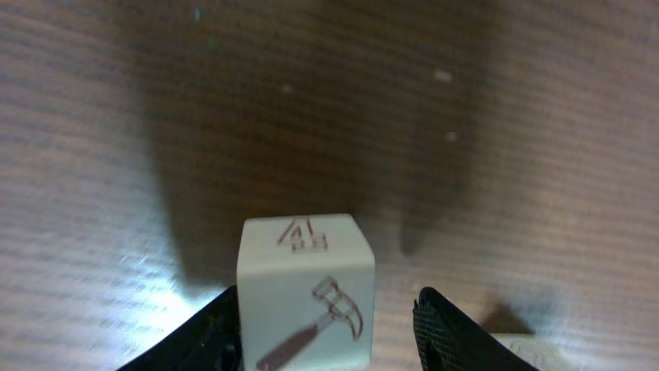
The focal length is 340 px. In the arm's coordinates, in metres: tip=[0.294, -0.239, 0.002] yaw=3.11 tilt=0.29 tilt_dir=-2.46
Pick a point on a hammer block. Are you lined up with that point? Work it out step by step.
Hammer block: pixel (305, 279)
Going straight down, the gripper lands at: (329, 304)
Gap right in the picture ≈ -0.009 m
Gap up in the picture ≈ 0.020 m
Picture right, in the arm's axes = (cos(yaw), sin(yaw)) = (cos(3.11), sin(3.11)) = (-1.000, 0.032)
Picture up, in the arm's axes = (-sin(yaw), cos(yaw)) = (-0.032, -1.000)
Move = gap right * picture right + gap up * picture up = -0.009 * (-1.000, 0.032) + 0.020 * (-0.032, -1.000) = (0.008, -0.020) m
New position = tip + move = (0.294, -0.239) + (0.008, -0.020) = (0.302, -0.259) m
Distance to move = sqrt(0.008^2 + (-0.020)^2) = 0.022 m
Lined up (within 0.02 m)? 0.022 >= 0.02, so no
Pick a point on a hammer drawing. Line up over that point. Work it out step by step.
Hammer drawing: pixel (344, 312)
Going straight down, the gripper lands at: (329, 304)
Gap right in the picture ≈ 0.000 m
Gap up in the picture ≈ 0.011 m (measured parallel to the ground, though from here the point appears below the landing spot)
Picture right, in the arm's axes = (cos(yaw), sin(yaw)) = (cos(3.11), sin(3.11)) = (-1.000, 0.032)
Picture up, in the arm's axes = (-sin(yaw), cos(yaw)) = (-0.032, -1.000)
Move = gap right * picture right + gap up * picture up = 0.000 * (-1.000, 0.032) + 0.011 * (-0.032, -1.000) = (0.000, -0.011) m
New position = tip + move = (0.294, -0.239) + (0.000, -0.011) = (0.294, -0.250) m
Distance to move = sqrt(0.000^2 + (-0.011)^2) = 0.011 m
Lined up already (within 0.02 m)? 0.011 < 0.02, so yes
